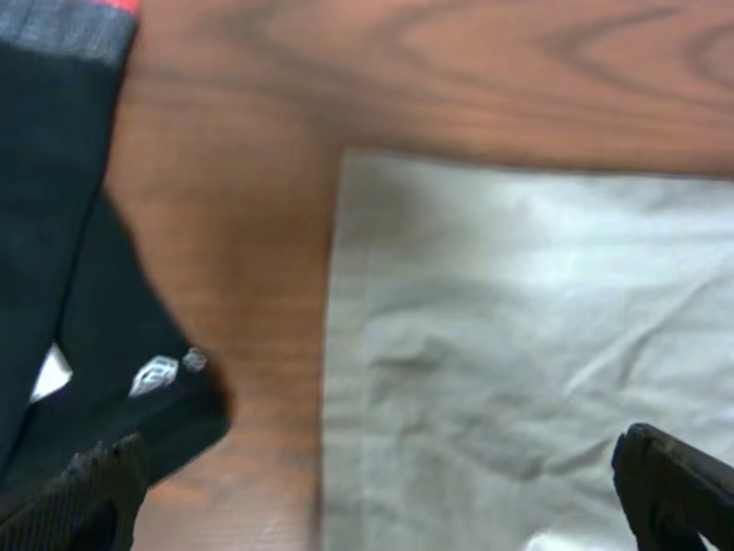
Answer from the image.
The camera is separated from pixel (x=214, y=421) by 225 mm.
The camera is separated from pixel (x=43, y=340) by 213 mm.
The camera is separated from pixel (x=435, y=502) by 231 mm.
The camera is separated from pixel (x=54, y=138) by 244 mm.
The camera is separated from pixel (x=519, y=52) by 303 mm.
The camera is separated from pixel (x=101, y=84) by 258 mm.
